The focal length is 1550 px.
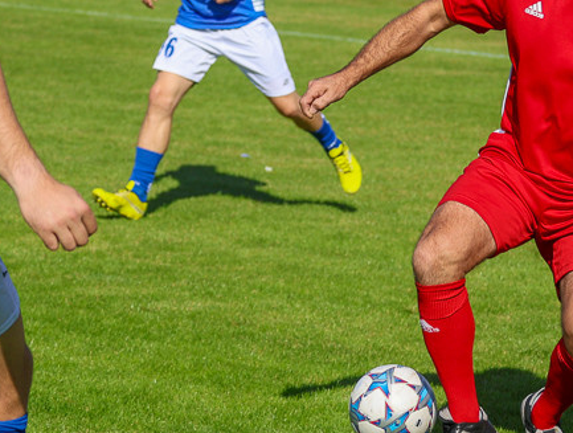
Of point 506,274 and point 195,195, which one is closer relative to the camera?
point 506,274

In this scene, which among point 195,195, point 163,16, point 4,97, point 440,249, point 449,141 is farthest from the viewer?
point 163,16

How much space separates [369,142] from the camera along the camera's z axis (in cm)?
1188

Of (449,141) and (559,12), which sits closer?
(559,12)

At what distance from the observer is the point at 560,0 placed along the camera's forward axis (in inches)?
214

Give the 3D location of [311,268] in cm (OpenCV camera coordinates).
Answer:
(14, 28, 837)

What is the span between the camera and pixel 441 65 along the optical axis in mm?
15918

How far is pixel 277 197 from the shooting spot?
10095 mm

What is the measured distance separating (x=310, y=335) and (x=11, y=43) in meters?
9.63

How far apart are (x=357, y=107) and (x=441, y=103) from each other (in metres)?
0.76

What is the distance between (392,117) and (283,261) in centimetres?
467

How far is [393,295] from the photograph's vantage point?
789 cm

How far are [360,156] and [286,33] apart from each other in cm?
640

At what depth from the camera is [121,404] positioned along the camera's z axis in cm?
611

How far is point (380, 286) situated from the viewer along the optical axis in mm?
8053

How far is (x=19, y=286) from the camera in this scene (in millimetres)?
7797

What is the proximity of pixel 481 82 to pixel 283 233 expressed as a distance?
6155 millimetres

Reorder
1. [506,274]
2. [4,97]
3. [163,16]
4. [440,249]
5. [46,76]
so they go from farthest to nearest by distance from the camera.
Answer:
[163,16], [46,76], [506,274], [440,249], [4,97]

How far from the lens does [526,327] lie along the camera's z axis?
7.44 meters

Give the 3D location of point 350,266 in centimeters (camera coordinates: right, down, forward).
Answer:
(34, 27, 843)

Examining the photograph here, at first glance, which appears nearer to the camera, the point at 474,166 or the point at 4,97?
the point at 4,97

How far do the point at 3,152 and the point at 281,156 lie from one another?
26.1 feet

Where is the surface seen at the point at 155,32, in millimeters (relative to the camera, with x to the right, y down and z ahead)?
(-1461, -2051, 17189)
